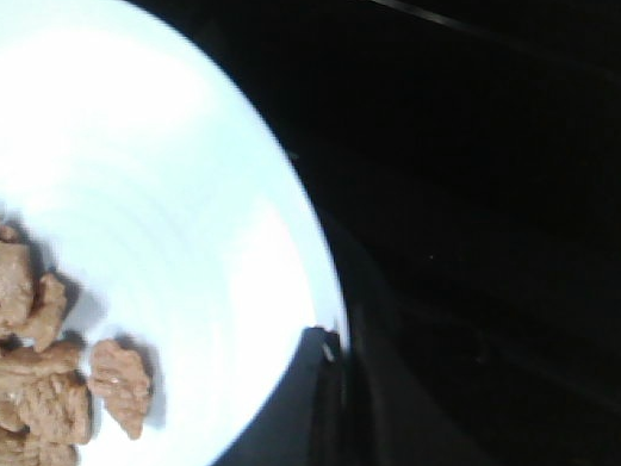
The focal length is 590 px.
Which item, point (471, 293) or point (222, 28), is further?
point (222, 28)

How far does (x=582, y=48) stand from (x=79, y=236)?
0.589 feet

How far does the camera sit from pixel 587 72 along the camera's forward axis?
206mm

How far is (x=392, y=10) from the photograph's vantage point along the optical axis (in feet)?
0.731

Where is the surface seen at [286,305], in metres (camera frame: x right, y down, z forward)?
(-0.005, 0.015, 0.125)

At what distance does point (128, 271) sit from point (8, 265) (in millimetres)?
30

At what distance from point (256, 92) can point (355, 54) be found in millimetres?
41

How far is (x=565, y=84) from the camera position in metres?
0.207

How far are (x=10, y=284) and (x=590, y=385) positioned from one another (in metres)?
0.171

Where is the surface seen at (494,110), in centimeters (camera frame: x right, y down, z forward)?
(6.6, -4.4, 20.9)

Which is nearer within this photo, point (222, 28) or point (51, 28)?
point (51, 28)

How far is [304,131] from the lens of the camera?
0.220 m

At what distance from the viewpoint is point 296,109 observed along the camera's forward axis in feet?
0.730

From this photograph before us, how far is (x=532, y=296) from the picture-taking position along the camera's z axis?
0.196 meters

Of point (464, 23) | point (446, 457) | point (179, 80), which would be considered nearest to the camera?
point (446, 457)

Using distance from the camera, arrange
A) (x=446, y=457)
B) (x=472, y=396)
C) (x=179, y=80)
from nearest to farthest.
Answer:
(x=446, y=457)
(x=179, y=80)
(x=472, y=396)

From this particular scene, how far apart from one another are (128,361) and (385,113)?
0.126 meters

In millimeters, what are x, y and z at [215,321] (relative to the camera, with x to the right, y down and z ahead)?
(-22, 20, 139)

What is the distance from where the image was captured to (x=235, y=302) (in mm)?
135

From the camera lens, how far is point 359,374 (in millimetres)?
94

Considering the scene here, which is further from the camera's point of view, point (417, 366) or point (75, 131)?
point (417, 366)

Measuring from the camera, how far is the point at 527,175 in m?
0.203

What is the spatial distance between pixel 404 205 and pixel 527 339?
0.199 feet
